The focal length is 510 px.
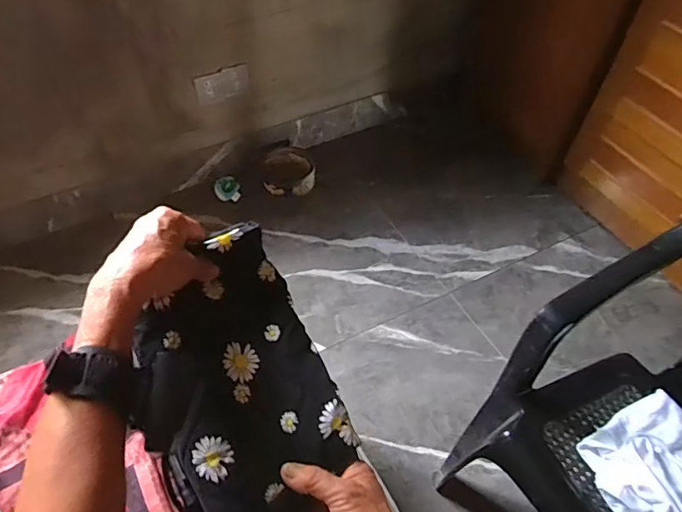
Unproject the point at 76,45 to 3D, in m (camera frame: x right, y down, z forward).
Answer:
(-0.722, -0.566, 1.412)

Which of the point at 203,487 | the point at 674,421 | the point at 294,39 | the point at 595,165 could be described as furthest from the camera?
the point at 595,165

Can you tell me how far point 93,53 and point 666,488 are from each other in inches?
64.65

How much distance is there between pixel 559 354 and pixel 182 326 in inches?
55.45

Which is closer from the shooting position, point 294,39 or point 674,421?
point 674,421

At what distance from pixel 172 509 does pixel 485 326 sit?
4.305 ft

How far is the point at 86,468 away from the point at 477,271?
5.388 feet

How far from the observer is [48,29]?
134.8 centimetres

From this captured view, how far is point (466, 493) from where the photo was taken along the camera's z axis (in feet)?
3.913

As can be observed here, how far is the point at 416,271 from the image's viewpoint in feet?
5.792

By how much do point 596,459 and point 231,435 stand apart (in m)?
0.701

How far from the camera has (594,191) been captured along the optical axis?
7.328 feet

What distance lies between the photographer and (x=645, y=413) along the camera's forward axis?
924 mm

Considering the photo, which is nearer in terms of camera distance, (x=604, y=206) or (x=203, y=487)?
(x=203, y=487)

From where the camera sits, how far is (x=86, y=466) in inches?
11.36

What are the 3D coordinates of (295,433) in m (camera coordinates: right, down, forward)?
(-0.039, 0.150, 0.419)

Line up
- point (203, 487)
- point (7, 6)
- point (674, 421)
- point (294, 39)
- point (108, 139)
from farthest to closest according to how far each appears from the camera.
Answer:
point (294, 39)
point (108, 139)
point (7, 6)
point (674, 421)
point (203, 487)

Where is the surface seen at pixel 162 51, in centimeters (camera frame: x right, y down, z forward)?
(-53.6, -60.3, 156.0)

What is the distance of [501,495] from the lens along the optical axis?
118.4 cm

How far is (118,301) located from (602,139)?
7.156ft

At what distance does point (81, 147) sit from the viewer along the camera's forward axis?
5.273 feet

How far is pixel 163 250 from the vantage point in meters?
0.397
